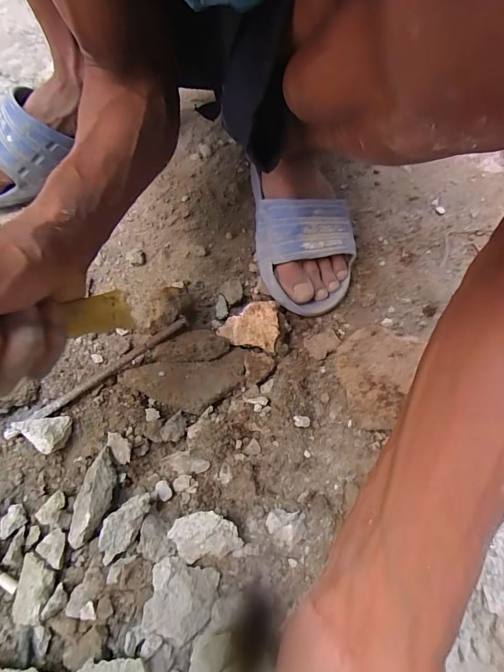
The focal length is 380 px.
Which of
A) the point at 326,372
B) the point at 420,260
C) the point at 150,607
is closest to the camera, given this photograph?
the point at 150,607

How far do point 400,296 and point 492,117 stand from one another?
323 millimetres

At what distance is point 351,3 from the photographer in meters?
0.158

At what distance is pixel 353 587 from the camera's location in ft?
0.538

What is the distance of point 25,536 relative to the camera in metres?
0.323

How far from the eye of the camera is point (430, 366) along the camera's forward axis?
220mm

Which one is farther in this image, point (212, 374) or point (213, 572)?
point (212, 374)

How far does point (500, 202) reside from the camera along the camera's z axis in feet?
1.686

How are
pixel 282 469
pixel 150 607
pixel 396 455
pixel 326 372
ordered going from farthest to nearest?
pixel 326 372 > pixel 282 469 > pixel 150 607 > pixel 396 455

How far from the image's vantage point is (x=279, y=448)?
355 mm

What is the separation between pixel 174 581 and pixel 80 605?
0.069 metres

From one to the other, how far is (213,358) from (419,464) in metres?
0.241

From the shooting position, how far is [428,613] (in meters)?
0.152

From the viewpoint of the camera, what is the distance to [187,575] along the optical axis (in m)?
0.306

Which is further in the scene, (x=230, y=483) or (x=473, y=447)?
(x=230, y=483)

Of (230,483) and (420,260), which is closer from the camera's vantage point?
(230,483)

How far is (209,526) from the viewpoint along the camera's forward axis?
305mm

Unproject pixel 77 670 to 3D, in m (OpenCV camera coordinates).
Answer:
(-0.120, 0.231, 0.270)

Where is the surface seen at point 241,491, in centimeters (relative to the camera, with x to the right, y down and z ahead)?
(-0.9, 13.4, 33.4)

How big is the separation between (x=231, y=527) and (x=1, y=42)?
769 millimetres

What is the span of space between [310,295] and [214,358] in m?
0.133

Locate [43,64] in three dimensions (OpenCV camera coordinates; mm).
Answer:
(-317, -412, 573)

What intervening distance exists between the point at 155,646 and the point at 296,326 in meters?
0.300
